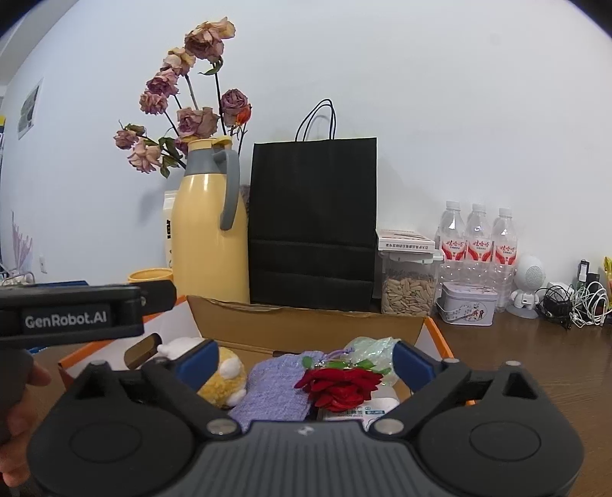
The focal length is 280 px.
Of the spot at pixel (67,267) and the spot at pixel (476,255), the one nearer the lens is the spot at pixel (476,255).
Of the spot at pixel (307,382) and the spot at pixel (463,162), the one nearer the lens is the spot at pixel (307,382).
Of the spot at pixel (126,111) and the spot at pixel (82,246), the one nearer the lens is the spot at pixel (126,111).
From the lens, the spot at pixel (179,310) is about 35.0 centimetres away.
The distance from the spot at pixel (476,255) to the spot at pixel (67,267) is 149.1 centimetres.
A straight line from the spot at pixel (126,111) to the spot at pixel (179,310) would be 82.6 centimetres long.
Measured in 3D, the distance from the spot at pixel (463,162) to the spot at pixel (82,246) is 130.7 centimetres.
